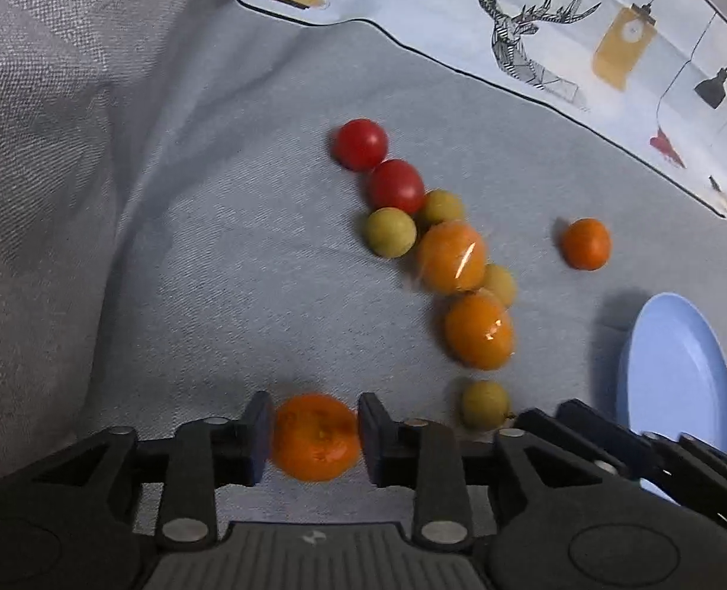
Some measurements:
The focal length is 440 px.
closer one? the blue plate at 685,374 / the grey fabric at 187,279 grey fabric
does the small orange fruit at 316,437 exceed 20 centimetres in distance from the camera No.
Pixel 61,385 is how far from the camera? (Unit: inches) 4.4
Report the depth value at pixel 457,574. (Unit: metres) 0.052
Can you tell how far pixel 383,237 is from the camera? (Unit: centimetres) 23.5
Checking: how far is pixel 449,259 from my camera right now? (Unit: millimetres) 230
